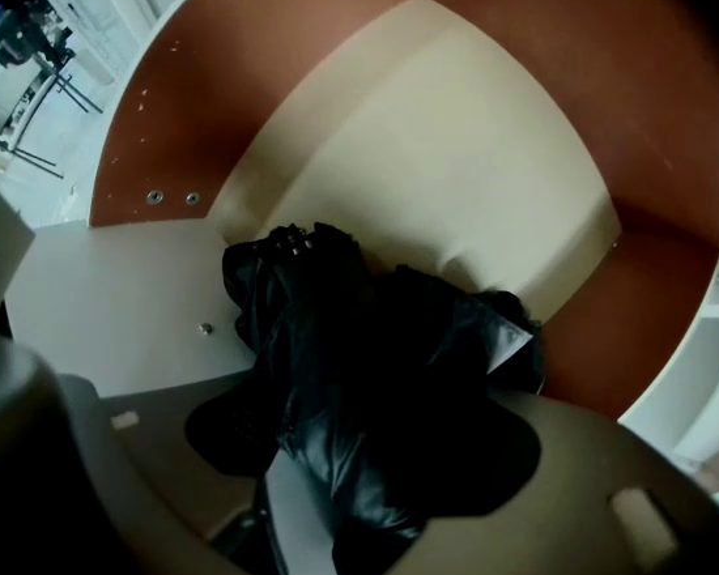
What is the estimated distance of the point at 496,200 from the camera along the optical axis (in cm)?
12.2

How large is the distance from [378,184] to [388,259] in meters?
0.059

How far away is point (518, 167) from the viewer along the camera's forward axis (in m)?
0.110

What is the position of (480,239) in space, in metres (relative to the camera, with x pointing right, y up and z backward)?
(0.092, 0.035, -0.133)

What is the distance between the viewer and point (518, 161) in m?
0.108

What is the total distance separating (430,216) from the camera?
0.137 m

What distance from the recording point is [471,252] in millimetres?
137

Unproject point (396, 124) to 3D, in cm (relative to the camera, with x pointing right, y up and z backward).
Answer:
(2.8, 12.4, -12.2)

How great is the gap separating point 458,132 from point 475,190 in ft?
0.153

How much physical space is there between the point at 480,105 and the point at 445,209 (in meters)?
0.093

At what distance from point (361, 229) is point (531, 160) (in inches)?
5.89

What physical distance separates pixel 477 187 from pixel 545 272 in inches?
3.57

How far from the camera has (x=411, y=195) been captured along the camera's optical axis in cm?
13.6

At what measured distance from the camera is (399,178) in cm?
13.4

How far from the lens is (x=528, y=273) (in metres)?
0.130

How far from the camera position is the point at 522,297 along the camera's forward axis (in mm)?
142

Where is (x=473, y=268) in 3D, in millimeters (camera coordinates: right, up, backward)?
(89, 14, -140)

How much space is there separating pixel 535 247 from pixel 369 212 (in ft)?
0.449
